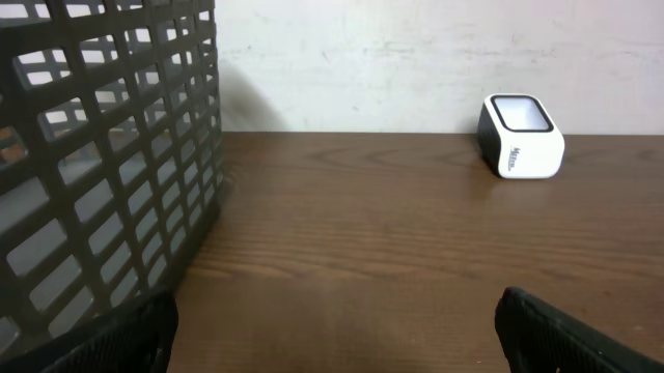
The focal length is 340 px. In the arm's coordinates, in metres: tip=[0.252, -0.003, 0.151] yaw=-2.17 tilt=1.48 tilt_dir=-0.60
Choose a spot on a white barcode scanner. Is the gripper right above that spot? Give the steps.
White barcode scanner: at (520, 136)
Going straight down, the gripper lands: below the image
Error right in the image: about 0.248 m
Error up in the image: about 0.356 m
Image right, in the arm's axes = (cos(yaw), sin(yaw)) = (cos(-2.17), sin(-2.17)) = (-0.564, -0.826)
Image up, in the arm's axes = (-sin(yaw), cos(yaw)) = (0.826, -0.564)
Move = error right * image right + error up * image up = 0.248 * (-0.564, -0.826) + 0.356 * (0.826, -0.564) = (0.154, -0.406) m
Goal = tip + move = (0.252, -0.003) + (0.154, -0.406) = (0.406, -0.409) m
Distance to move = sqrt(0.154^2 + (-0.406)^2) = 0.434 m
Lined up (within 0.02 m)? 0.434 >= 0.02, so no
